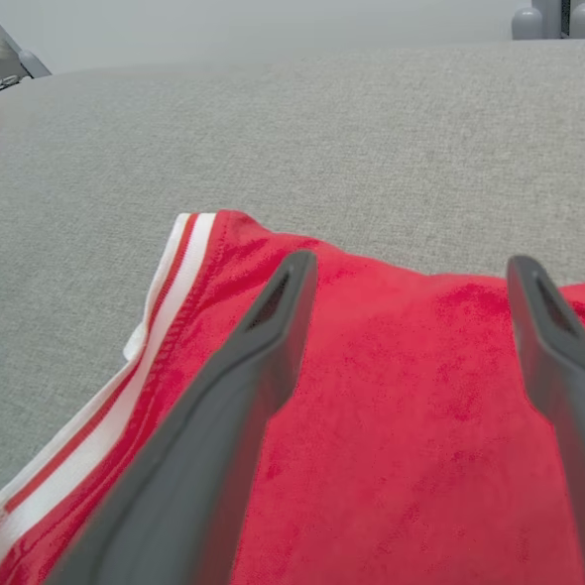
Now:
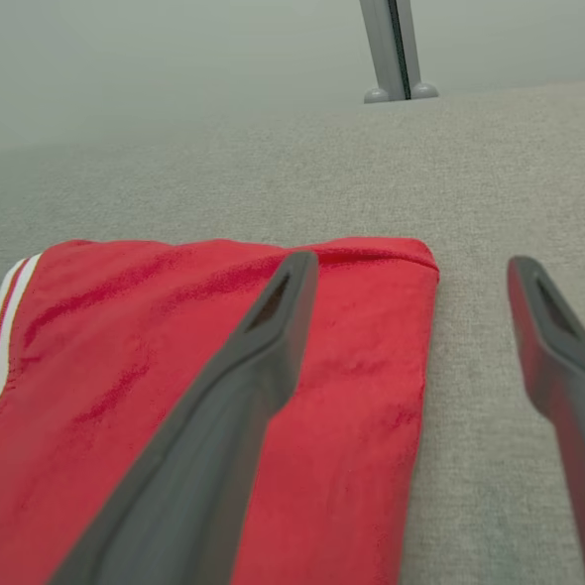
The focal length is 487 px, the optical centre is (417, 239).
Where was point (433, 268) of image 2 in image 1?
out of view
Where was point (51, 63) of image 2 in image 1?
out of view
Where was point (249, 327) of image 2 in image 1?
on the gripper
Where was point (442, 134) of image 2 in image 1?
out of view
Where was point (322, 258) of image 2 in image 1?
hidden
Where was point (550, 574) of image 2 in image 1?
out of view
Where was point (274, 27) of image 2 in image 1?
out of view
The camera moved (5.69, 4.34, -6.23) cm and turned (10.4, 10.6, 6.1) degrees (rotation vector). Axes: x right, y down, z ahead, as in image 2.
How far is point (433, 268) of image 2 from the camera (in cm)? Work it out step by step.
Same point in image 1: out of view, so can't triangulate
Depth: about 22.6 cm
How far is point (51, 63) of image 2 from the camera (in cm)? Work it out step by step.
Same point in image 1: out of view, so can't triangulate
Depth: about 73.2 cm
